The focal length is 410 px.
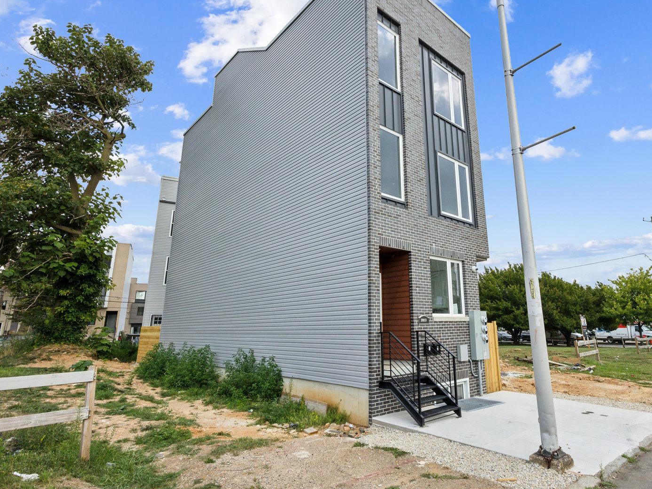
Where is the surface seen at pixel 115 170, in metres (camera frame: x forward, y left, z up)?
(22.85, 10.64, 3.90)

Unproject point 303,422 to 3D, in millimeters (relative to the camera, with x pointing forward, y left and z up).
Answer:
(8637, 380, -3590)

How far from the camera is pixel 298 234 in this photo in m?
11.0

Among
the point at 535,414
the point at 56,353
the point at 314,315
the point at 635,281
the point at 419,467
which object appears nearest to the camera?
the point at 419,467

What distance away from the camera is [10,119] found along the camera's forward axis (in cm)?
2043

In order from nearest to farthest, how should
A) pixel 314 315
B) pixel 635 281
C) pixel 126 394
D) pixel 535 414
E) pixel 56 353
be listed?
pixel 535 414 < pixel 314 315 < pixel 126 394 < pixel 56 353 < pixel 635 281

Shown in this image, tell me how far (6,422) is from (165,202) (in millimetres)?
22646

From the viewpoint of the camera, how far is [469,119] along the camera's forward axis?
491 inches

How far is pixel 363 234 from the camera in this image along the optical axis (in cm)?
881

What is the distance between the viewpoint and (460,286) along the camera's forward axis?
1071cm

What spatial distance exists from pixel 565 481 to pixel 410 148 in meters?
7.76

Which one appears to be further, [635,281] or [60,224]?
[635,281]

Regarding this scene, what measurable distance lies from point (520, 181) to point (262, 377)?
798cm

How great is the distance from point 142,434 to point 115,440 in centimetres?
48

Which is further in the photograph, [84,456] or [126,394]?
[126,394]

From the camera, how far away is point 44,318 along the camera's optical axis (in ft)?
66.2

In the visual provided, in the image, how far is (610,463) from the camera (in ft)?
17.5

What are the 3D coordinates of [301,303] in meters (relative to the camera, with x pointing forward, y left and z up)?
(10.42, 0.53, -1.44)

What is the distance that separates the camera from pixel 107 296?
49507 mm

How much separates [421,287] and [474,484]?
5.04 metres

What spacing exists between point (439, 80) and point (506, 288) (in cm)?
2718

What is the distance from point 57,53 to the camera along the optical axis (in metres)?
20.7

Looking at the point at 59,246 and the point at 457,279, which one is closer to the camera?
the point at 457,279
